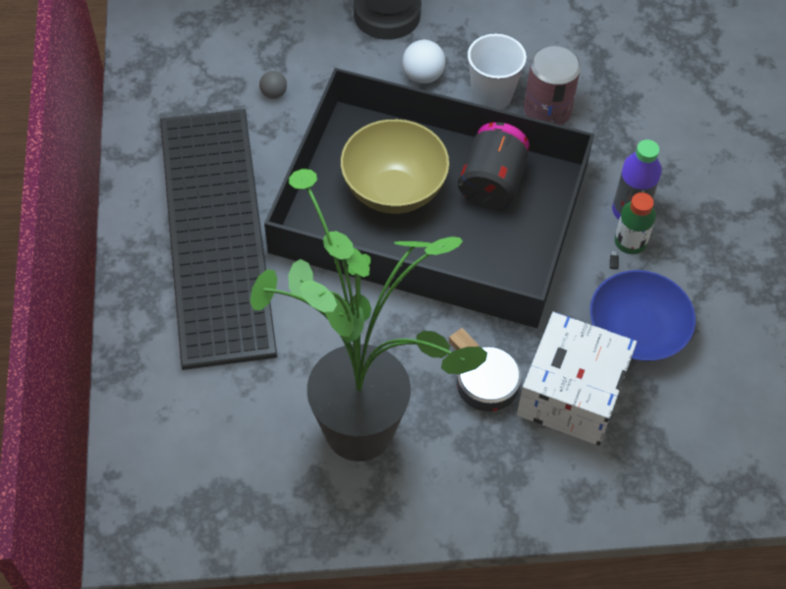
The 3D distance between the can near 552,84 and the bottle near 638,175 comes to 0.20m.
Measured from the camera, point 388,112 is 2.01m away.
The distance between the lens and the block near 461,340 is 1.80m.
From the camera's viewpoint, the farther of the bowl near 394,165 and point 291,502 is the bowl near 394,165.
